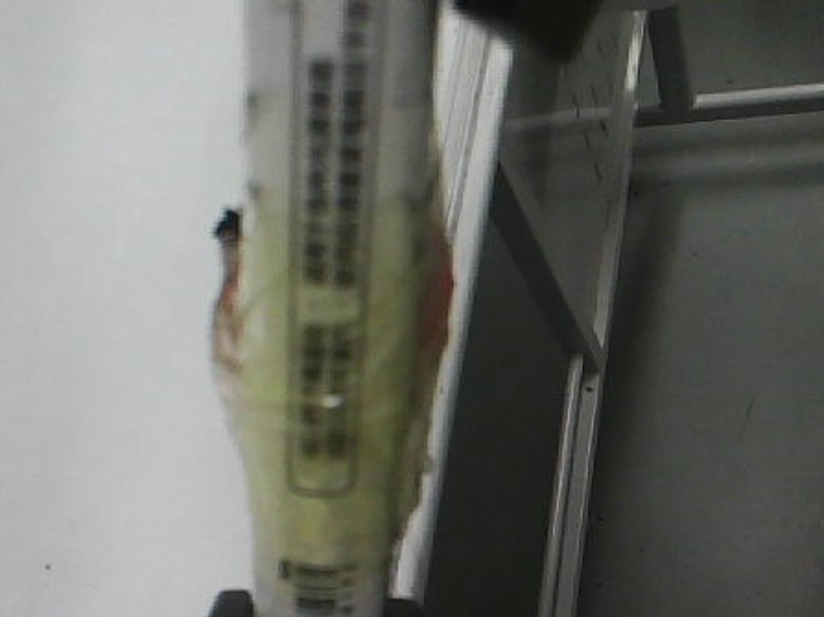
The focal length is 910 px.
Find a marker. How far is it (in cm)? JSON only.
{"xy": [329, 369], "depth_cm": 7.3}
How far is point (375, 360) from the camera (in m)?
0.07
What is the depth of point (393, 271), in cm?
7.0
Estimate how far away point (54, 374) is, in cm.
24.9
